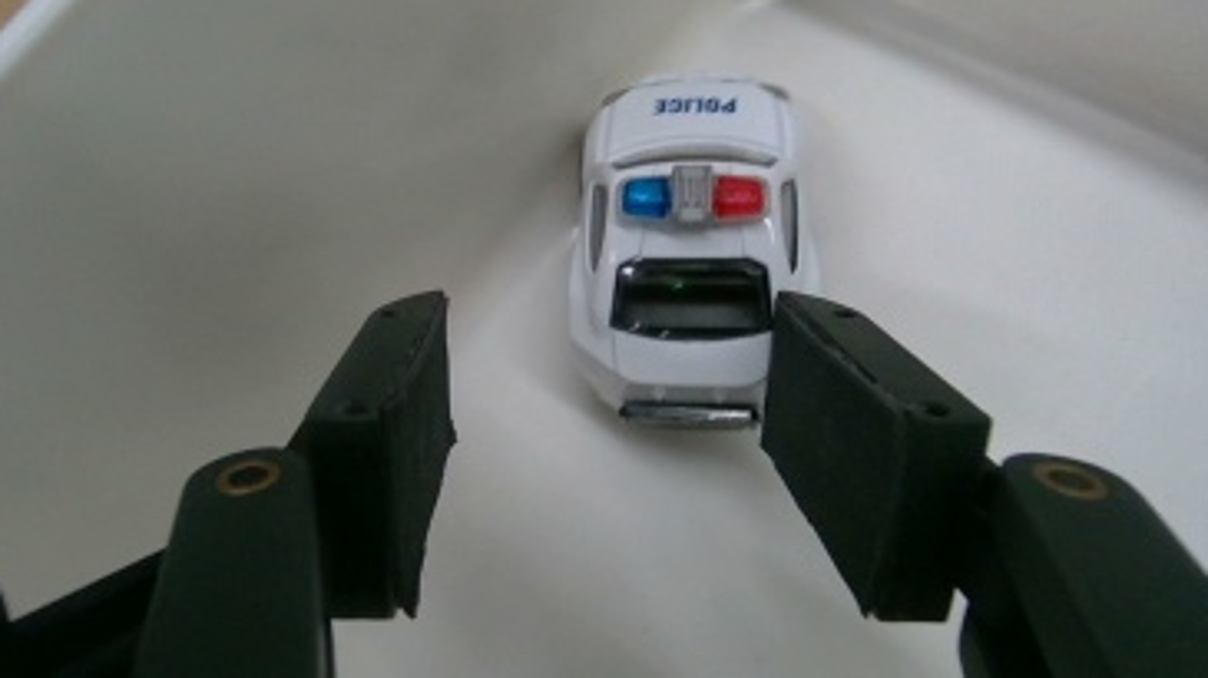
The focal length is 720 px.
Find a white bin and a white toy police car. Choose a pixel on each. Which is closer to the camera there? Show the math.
White bin: at (249, 147), depth ≈ 8.7 cm
White toy police car: at (693, 246), depth ≈ 11.3 cm
Compare the depths: 8.7 < 11.3
Answer: white bin
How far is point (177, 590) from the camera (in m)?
0.05
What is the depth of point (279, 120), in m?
0.09
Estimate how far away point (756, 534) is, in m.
0.13
